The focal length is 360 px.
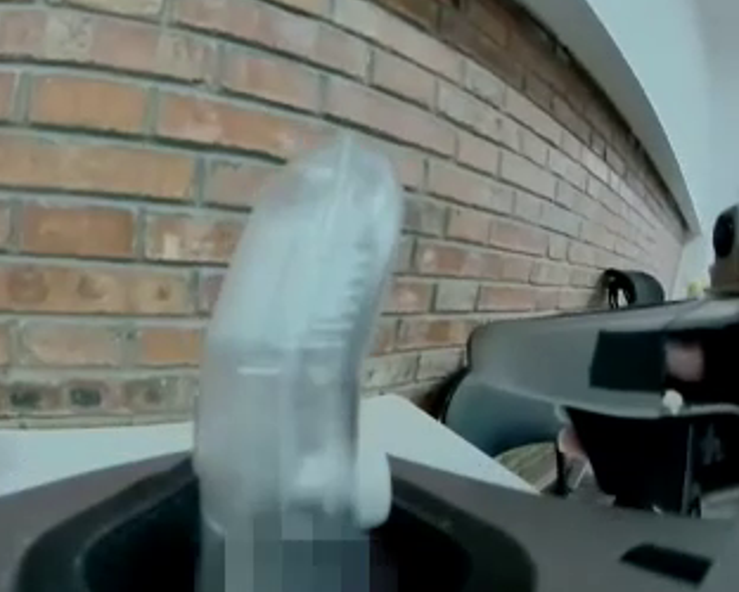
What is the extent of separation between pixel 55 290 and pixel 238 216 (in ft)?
0.627

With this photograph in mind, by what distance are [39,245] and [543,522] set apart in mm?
360

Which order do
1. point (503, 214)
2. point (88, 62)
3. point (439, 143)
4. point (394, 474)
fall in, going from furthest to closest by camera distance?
point (503, 214) > point (439, 143) > point (88, 62) > point (394, 474)

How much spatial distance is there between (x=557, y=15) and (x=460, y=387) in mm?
649

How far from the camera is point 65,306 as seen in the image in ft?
0.804

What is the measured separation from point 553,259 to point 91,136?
0.863 m

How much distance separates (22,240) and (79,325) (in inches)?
3.76

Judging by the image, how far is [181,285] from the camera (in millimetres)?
314

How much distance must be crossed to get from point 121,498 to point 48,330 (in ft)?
0.994

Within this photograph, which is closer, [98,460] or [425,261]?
[98,460]

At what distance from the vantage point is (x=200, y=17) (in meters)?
0.257

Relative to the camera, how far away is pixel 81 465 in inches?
9.30

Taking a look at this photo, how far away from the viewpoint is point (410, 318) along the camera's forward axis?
1.761ft

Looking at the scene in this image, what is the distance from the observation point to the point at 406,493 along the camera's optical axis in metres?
0.076

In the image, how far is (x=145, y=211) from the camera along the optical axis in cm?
27.5

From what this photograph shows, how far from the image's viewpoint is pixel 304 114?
0.353 metres

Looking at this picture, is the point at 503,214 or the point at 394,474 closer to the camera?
the point at 394,474

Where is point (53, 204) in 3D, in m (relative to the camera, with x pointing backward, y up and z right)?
(-0.220, 0.078, -0.263)

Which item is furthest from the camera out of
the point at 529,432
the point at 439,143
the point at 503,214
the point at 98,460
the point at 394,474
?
the point at 529,432

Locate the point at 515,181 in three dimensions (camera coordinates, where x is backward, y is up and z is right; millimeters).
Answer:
(-633, 200, 266)

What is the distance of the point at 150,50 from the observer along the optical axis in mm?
238

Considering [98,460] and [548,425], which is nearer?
[98,460]

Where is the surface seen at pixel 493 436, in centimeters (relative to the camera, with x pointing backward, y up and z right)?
(-64.1, -25.1, 23.0)
